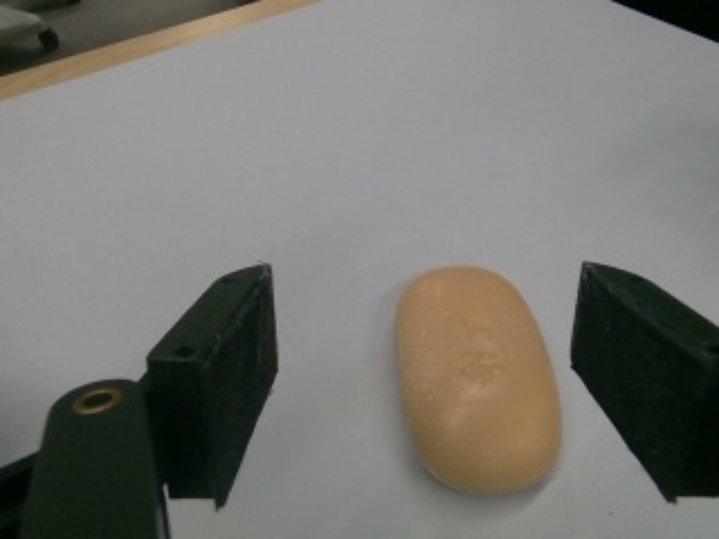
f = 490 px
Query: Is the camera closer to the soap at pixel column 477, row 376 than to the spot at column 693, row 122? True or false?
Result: True.
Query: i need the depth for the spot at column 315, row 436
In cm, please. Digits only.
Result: 18.2
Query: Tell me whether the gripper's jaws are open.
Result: Yes, they're open.
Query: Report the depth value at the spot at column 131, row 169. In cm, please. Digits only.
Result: 28.1
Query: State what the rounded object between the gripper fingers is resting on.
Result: It's on a white tabletop.
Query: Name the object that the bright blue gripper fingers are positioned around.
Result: The fingers are black, not blue; they're around a bar of soap.
